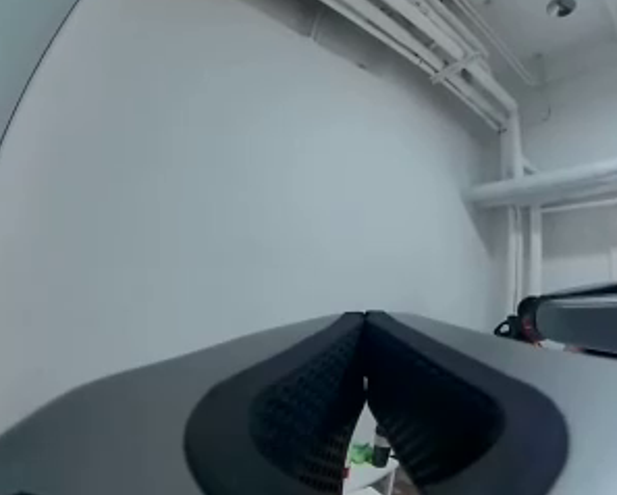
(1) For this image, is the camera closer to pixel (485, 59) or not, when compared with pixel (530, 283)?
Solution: Yes
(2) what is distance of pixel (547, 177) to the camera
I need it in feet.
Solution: 5.5 feet
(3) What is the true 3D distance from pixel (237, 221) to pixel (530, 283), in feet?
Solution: 6.8 feet
